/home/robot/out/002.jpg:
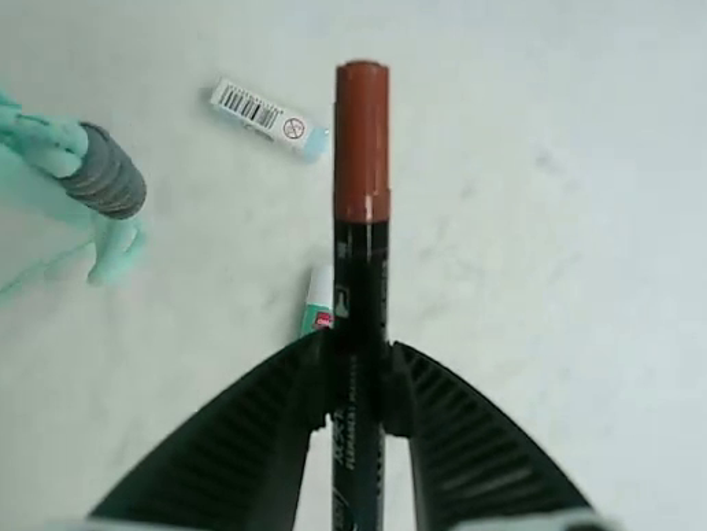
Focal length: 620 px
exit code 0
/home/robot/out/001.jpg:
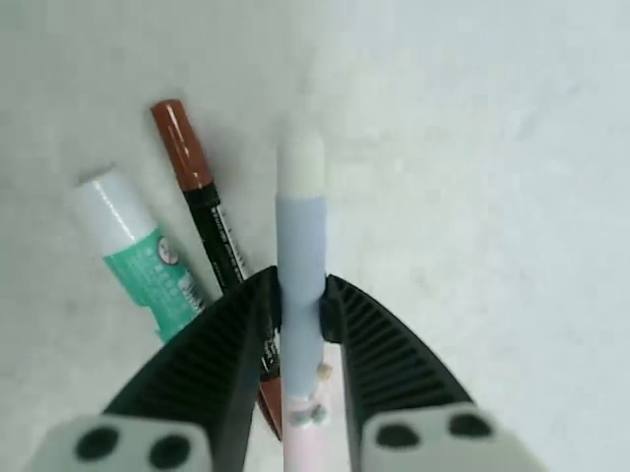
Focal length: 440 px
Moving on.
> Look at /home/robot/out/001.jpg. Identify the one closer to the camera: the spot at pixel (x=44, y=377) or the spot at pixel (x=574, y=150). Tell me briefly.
The spot at pixel (x=574, y=150) is in front.
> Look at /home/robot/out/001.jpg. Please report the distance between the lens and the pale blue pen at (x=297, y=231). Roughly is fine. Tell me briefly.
The camera is 12 cm from the pale blue pen at (x=297, y=231).
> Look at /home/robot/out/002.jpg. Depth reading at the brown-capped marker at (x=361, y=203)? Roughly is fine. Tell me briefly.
About 12 cm.
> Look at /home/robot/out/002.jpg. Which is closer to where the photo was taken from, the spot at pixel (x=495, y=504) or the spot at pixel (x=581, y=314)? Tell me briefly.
Pretty sure it's the spot at pixel (x=495, y=504).
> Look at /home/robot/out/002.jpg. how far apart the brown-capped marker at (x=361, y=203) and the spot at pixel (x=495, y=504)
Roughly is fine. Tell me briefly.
Looks like 6 cm.
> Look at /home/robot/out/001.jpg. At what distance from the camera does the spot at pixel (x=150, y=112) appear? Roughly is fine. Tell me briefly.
Roughly 14 cm.
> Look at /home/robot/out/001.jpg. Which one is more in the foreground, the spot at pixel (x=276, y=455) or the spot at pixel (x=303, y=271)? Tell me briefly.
Looks like the spot at pixel (x=303, y=271).
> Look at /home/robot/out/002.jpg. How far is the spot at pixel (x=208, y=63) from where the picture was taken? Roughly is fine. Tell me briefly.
About 31 cm from the camera.
